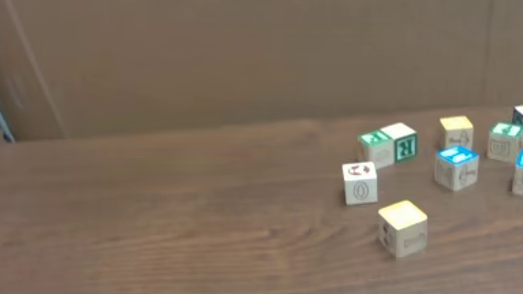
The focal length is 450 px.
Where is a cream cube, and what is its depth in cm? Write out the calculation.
Position in the image: (400, 216)
Edges: (402, 201), (402, 256)
Size in the image = 256 - 201 = 55 px
Physical size ≈ 4.4 cm
Depth = focal length × physical size / size in the image = 450 × 4.4 / 55 = 36.0 cm
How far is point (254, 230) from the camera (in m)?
0.408
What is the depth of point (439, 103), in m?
0.611
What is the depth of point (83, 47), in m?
0.630
